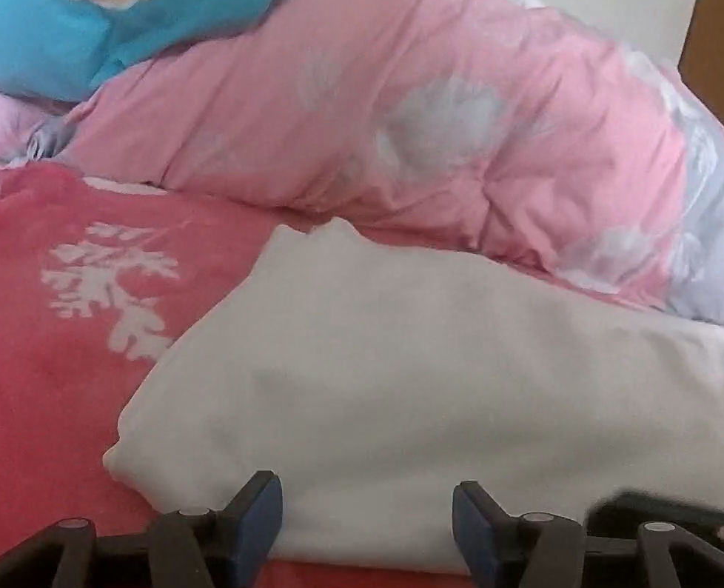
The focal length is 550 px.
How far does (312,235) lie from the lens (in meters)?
0.35

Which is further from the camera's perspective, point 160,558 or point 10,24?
point 10,24

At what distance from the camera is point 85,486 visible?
135 mm

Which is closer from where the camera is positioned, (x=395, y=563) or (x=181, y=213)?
(x=395, y=563)

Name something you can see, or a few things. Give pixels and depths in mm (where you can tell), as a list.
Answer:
- white garment (438,385)
- rolled pink quilt (476,118): 435 mm

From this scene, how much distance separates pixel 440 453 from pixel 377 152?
316 millimetres

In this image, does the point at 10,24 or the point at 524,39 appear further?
the point at 524,39

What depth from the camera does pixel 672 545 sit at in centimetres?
8.1

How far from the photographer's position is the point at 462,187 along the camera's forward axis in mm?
482

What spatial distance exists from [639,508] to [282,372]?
12.5cm

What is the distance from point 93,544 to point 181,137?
1.286 feet

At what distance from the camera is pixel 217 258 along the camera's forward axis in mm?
317

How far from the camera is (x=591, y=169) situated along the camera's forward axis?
46.0 centimetres

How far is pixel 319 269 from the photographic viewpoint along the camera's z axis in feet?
0.96

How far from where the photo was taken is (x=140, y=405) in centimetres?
15.4

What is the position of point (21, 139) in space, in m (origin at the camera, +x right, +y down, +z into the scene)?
(-0.303, -0.147, 0.417)

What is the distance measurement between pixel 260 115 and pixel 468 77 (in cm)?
16.7

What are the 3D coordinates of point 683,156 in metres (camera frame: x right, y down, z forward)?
(0.310, -0.142, 0.462)
